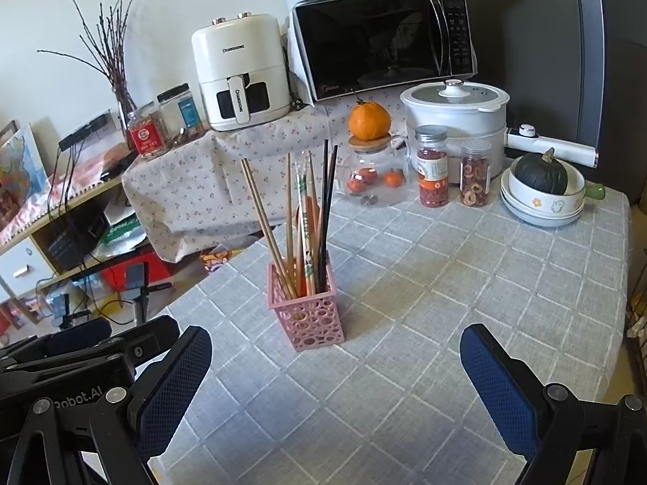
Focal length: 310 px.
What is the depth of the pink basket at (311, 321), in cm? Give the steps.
Actual size ≈ 6.9 cm
Opposite edges: (273, 309), (335, 298)
Apparent size = sqrt((335 - 273)^2 + (309 - 298)^2) = 63 px
Depth = focal length * actual size / apparent size = 310 * 6.9 / 63 = 34.0 cm
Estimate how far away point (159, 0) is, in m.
0.645
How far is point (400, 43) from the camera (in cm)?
64.0
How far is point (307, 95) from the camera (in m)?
0.741
